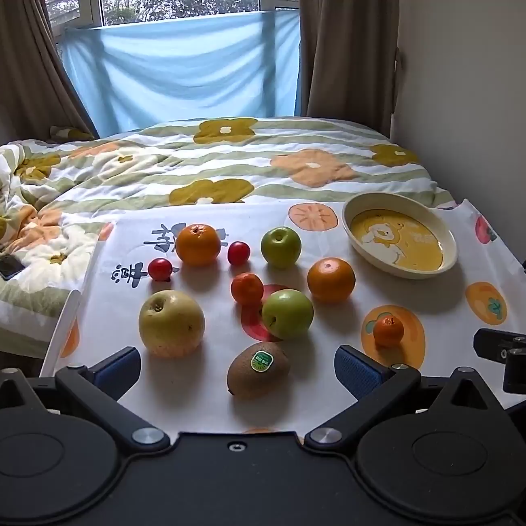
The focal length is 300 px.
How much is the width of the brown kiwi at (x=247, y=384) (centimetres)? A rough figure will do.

6 centimetres

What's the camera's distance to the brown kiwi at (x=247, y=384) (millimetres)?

269 millimetres

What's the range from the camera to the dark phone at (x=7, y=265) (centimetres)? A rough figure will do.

72 centimetres

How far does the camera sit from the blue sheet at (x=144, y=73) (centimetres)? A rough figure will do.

131 centimetres

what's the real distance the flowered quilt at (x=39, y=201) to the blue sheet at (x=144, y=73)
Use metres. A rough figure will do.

0.96 metres

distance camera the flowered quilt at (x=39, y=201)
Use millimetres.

921 millimetres

